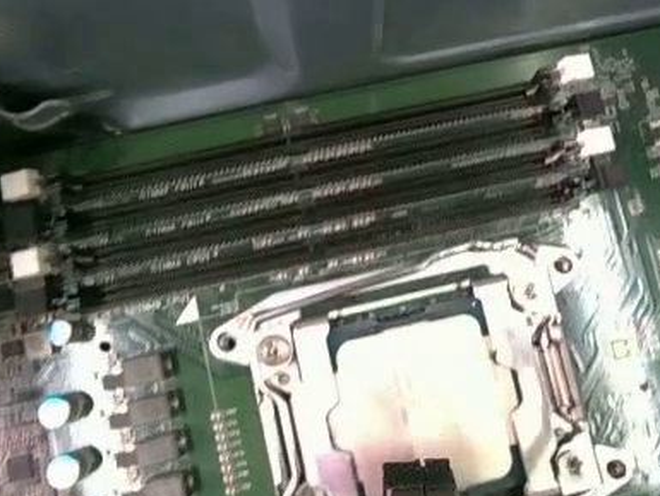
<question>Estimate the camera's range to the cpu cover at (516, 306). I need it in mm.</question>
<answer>178 mm</answer>
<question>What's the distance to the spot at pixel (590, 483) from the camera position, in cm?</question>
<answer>17.4 cm</answer>
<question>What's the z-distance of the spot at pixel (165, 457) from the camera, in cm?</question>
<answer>17.6 cm</answer>
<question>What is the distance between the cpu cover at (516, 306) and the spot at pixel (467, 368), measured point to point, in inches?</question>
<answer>0.8 in</answer>
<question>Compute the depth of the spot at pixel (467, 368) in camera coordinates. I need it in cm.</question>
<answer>17.6 cm</answer>
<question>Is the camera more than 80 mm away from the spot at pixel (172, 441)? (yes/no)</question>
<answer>Yes</answer>
